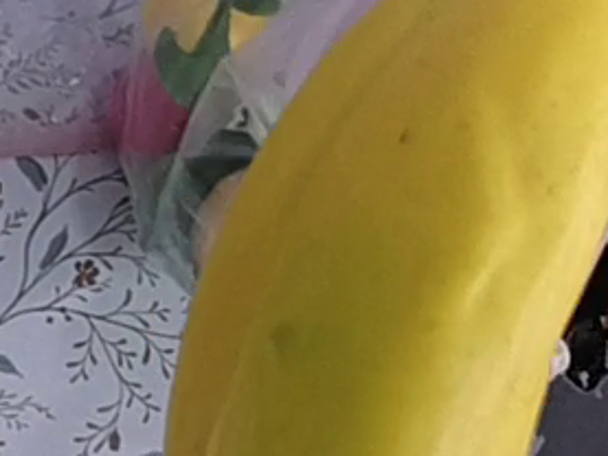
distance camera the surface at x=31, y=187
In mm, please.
About 386 mm from the camera.
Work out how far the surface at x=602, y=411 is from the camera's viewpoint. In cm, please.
The surface at x=602, y=411 sits about 66.4 cm away.
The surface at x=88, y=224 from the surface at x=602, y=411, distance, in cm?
51.3 cm
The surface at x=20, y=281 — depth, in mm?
Roughly 370 mm.
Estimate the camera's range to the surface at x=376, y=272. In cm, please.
Estimated at 6.6 cm.
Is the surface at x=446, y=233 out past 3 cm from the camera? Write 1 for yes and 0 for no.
1
